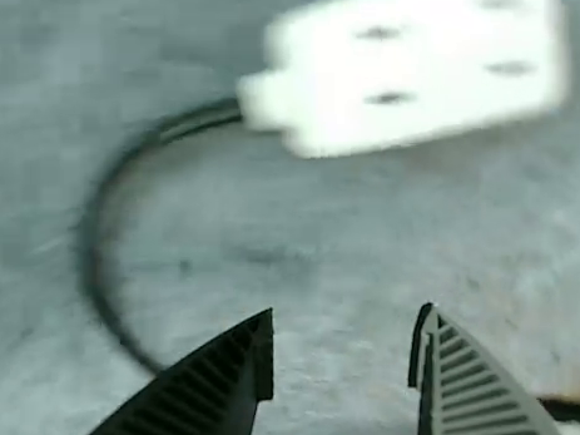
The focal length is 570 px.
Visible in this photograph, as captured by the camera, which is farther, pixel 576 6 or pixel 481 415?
pixel 576 6

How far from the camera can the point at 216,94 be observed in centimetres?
12.4

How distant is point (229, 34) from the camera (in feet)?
0.381

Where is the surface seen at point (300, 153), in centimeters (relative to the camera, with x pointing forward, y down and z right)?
(13.2, -1.5, 0.2)

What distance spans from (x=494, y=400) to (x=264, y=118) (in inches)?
2.83

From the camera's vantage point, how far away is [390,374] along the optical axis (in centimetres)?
17.3

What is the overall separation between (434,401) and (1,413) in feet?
0.470

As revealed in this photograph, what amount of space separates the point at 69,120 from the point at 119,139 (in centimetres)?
1.1

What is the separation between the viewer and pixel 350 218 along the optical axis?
0.142 m

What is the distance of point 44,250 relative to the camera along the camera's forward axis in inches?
5.75

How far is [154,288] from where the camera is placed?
0.504 feet

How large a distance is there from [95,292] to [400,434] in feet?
0.358

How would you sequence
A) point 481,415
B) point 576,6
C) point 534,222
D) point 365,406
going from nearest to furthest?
1. point 481,415
2. point 576,6
3. point 534,222
4. point 365,406

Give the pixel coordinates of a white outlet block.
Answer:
(414,49)

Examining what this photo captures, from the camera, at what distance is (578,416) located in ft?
0.602

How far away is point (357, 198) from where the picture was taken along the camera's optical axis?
13.8 centimetres

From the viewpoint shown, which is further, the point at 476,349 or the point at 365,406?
the point at 365,406

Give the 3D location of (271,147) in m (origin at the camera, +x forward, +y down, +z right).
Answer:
(0.131, -0.016, -0.004)
